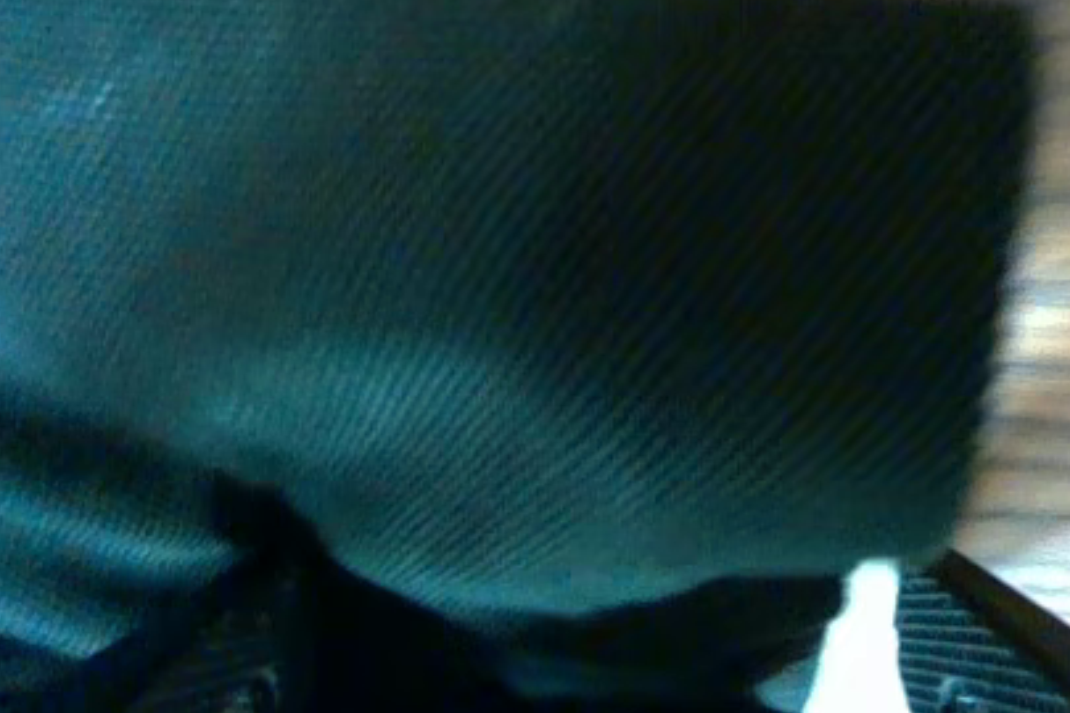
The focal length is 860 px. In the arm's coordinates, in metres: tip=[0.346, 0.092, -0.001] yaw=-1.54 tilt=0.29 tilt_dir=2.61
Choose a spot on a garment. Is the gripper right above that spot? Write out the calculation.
Garment: at (487, 252)
Spot straight below the gripper: (603, 590)
Gap right in the picture ~ -0.010 m
Gap up in the picture ~ 0.045 m
Picture right, in the arm's axes = (cos(yaw), sin(yaw)) = (cos(-1.54), sin(-1.54)) = (0.031, -1.000)
Picture up, in the arm's axes = (-sin(yaw), cos(yaw)) = (1.000, 0.031)
Move = gap right * picture right + gap up * picture up = -0.010 * (0.031, -1.000) + 0.045 * (1.000, 0.031) = (0.045, 0.011) m
Goal = tip + move = (0.346, 0.092) + (0.045, 0.011) = (0.391, 0.103) m
Distance to move = sqrt(0.045**2 + 0.011**2) = 0.046 m
Lined up (within 0.02 m)? 0.046 >= 0.02, so no
